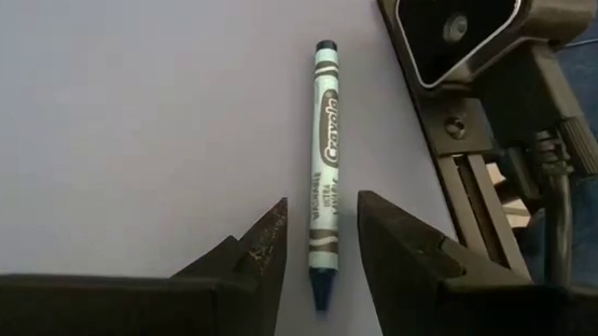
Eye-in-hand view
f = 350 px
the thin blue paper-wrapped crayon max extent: 9.0 cm
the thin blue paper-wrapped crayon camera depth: 11.0 cm
